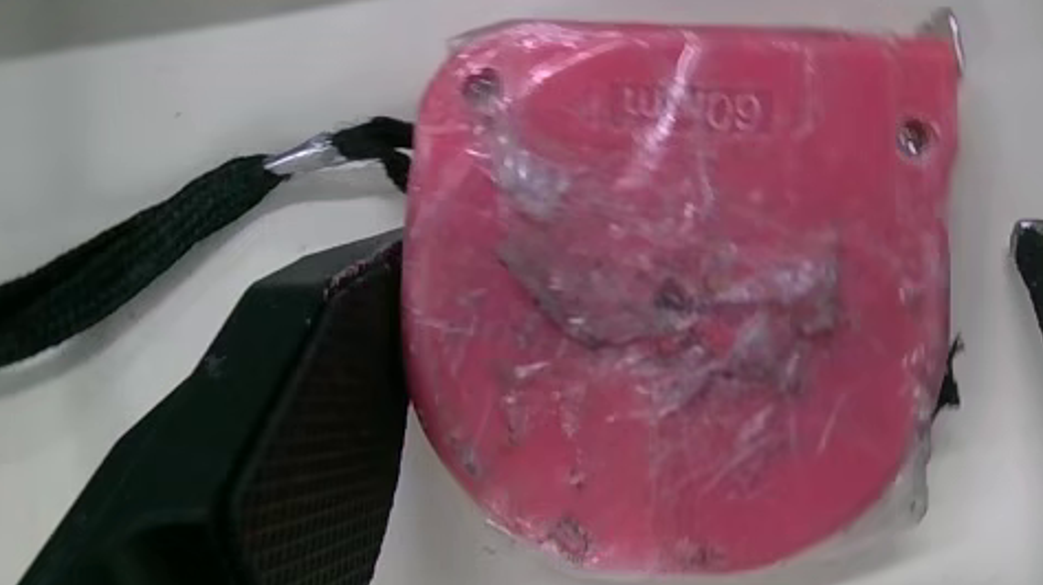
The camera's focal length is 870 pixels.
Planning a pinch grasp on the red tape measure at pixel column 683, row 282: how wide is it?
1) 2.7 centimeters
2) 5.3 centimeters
2
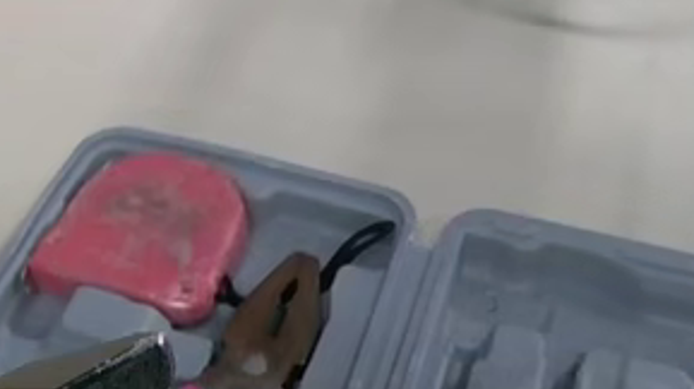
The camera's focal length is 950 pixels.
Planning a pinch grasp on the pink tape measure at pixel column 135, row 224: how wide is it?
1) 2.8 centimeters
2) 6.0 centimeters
2
